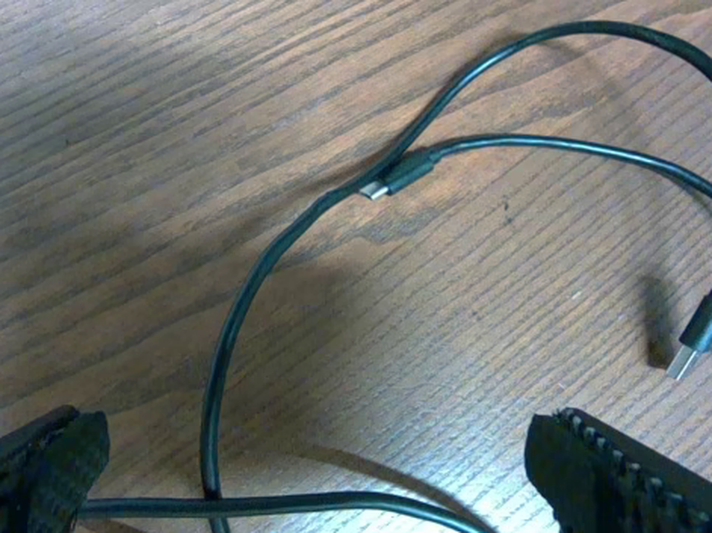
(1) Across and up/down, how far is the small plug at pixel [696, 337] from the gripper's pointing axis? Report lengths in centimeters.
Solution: It's 12.7 cm to the right and 2.2 cm down in the gripper's frame.
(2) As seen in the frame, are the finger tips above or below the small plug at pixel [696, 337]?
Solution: The finger tips appear below the small plug at pixel [696, 337] in the frame.
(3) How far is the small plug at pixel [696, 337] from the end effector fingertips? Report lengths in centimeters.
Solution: 14.5 cm away.
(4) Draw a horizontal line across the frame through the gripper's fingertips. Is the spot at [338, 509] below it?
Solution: Yes.
